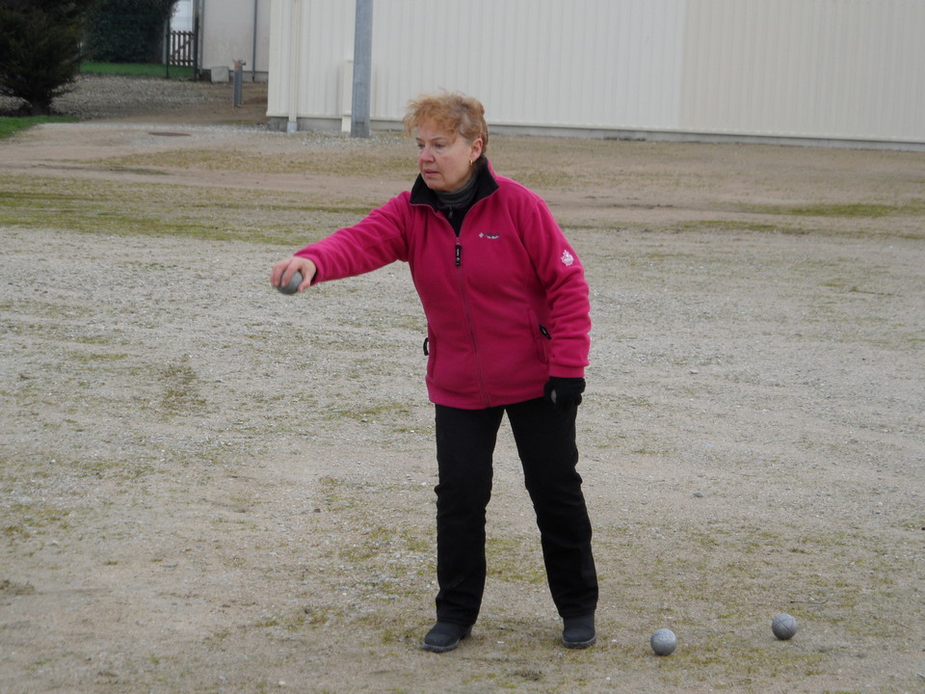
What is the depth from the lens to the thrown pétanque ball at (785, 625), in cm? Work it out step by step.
Opposite edges: (770, 627), (798, 627)
Actual size across the view ≈ 7.8 cm
Size in pixels = 798 - 770 = 28 px
Focal length ≈ 2670 px
Depth = focal length × actual size / size in pixels = 2670 × 7.8 / 28 = 743.8 cm
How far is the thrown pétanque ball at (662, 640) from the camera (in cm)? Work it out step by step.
Opposite edges: (664, 628), (664, 656)
Actual size across the view ≈ 7.8 cm
Size in pixels = 656 - 628 = 28 px
Depth = focal length × actual size / size in pixels = 2670 × 7.8 / 28 = 743.8 cm
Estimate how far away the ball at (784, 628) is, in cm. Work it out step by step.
Opposite edges: (770, 627), (797, 627)
Actual size across the view ≈ 7.8 cm
Size in pixels = 797 - 770 = 27 px
Depth = focal length × actual size / size in pixels = 2670 × 7.8 / 27 = 771.3 cm
